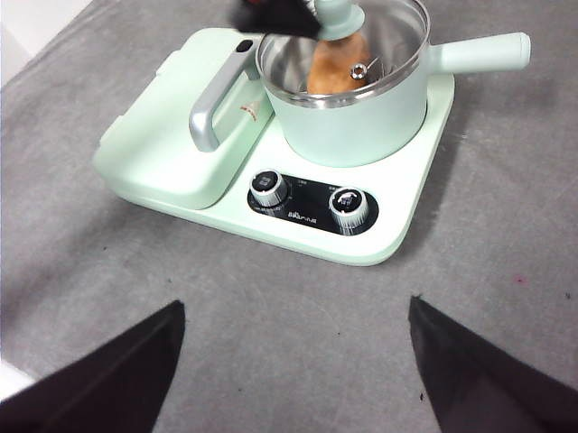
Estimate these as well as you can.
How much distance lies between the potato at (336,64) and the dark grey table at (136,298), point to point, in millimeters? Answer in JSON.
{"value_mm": 319}
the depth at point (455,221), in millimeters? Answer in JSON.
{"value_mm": 404}
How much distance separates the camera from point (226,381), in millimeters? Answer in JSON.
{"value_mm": 372}
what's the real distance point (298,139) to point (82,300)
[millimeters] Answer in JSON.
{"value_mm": 305}
